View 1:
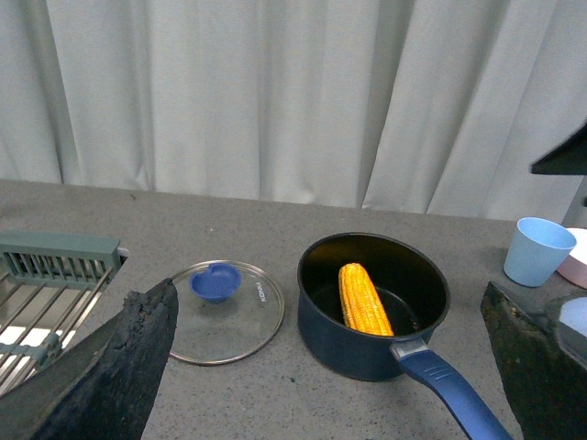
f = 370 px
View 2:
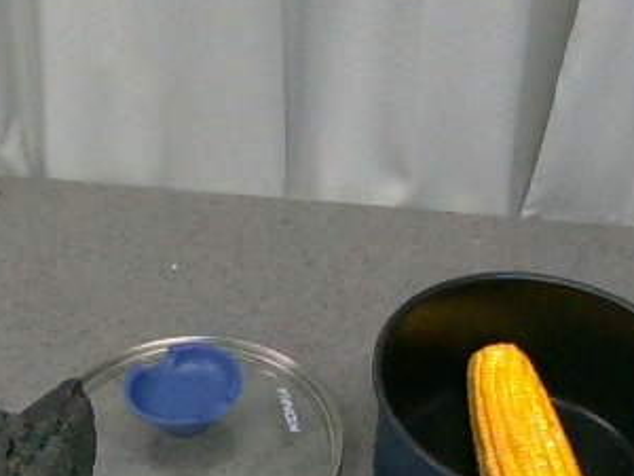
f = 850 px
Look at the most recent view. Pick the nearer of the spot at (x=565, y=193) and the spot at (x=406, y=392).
The spot at (x=406, y=392)
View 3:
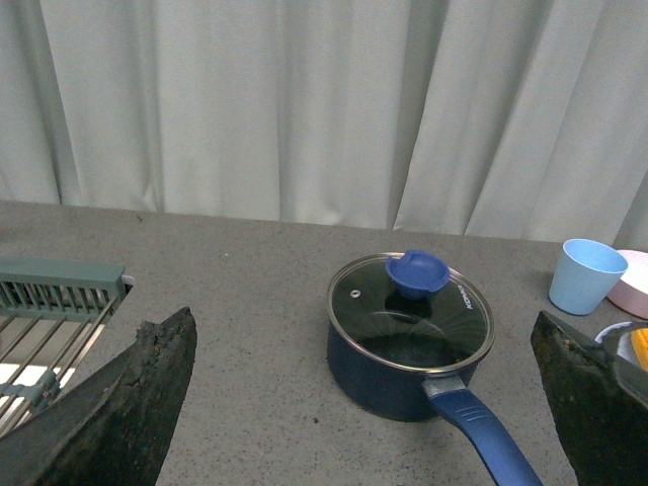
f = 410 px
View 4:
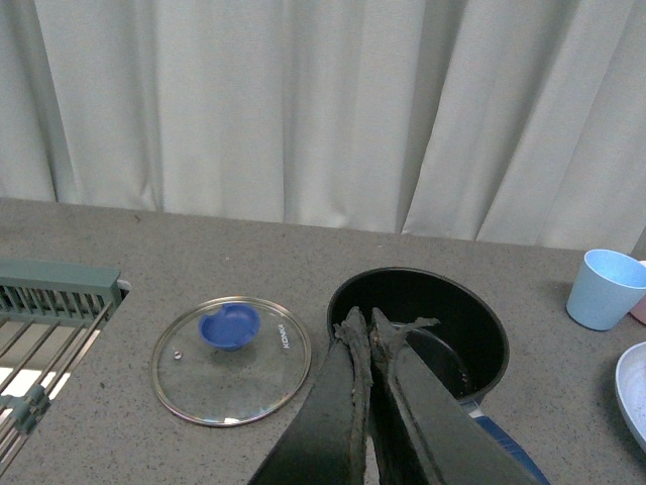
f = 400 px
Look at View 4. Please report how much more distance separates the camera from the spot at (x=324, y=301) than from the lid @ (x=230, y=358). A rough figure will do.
89 millimetres
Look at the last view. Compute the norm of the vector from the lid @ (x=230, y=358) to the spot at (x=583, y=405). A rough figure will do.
384 millimetres
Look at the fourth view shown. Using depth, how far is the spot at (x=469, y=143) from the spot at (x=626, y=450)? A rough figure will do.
406 millimetres
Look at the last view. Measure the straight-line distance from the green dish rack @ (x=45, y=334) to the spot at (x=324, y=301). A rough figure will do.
373 millimetres
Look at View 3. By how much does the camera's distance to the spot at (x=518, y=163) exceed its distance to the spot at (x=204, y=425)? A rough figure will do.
245 millimetres
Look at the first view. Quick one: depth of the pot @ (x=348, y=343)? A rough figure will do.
367 millimetres
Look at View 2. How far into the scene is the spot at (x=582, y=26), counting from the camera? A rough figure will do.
597 millimetres
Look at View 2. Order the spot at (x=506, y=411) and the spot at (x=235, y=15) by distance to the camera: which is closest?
The spot at (x=506, y=411)
